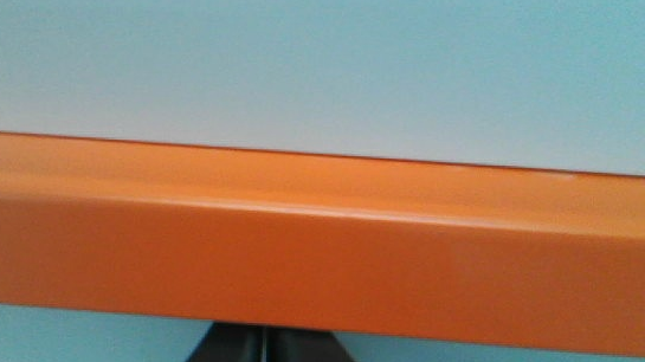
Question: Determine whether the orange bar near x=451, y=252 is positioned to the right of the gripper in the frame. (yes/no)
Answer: yes

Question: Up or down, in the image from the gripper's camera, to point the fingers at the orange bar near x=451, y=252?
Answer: up

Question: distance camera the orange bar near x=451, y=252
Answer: 8.5 centimeters

